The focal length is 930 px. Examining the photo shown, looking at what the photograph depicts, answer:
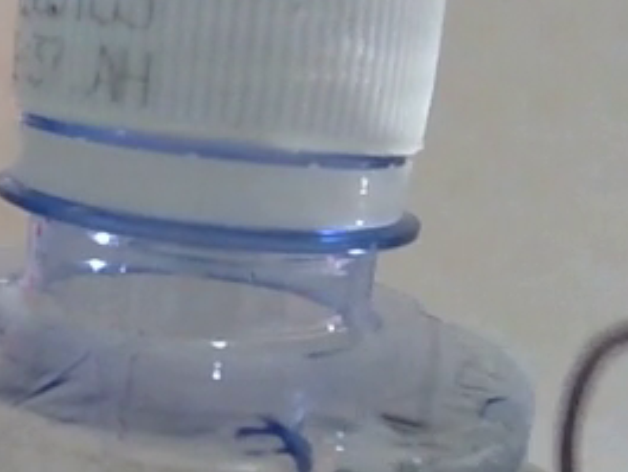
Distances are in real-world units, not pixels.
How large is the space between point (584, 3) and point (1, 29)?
0.431 m

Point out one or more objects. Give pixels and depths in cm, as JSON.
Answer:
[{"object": "bottle", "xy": [200, 456], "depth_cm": 5.8}]

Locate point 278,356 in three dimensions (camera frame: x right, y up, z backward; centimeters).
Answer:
(-0.3, -1.0, -7.5)

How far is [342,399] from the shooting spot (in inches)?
2.86

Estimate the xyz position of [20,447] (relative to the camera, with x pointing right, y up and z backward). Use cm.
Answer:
(-1.9, -1.4, -5.9)

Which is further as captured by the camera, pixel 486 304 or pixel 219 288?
pixel 486 304

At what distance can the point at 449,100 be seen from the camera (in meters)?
0.662

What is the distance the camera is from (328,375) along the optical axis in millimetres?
75

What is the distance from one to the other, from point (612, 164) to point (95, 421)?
619 millimetres

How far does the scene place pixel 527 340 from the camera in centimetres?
65.4

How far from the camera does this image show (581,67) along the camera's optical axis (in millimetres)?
645

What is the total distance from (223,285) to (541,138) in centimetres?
59.8

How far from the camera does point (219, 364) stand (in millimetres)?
72

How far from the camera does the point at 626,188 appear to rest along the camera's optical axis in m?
0.640

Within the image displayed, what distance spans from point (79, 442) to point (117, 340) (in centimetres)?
1.6

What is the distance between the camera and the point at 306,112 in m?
0.074
